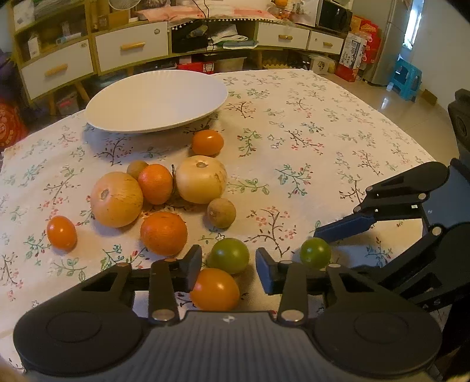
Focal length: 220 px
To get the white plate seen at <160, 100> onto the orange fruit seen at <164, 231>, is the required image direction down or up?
Down.
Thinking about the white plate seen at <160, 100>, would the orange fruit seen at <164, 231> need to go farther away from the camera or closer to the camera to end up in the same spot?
Farther.
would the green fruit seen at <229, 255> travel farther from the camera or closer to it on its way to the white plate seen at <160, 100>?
Farther.
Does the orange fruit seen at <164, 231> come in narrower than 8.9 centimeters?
Yes.
